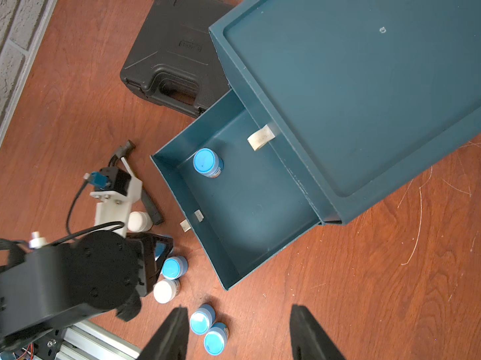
teleop here, will the single blue can fit between the pads at 20 millimeters open?
no
What depth does the camera see the black case at in millimetres? Answer in a sentence.
The camera sees the black case at a depth of 374 millimeters.
If you stretched a string from the teal cabinet at (380, 85) straight to the drawer at (260, 212), how long would it be in millimetres? Answer in a sentence.
The distance separating the teal cabinet and the drawer is roughly 210 millimeters.
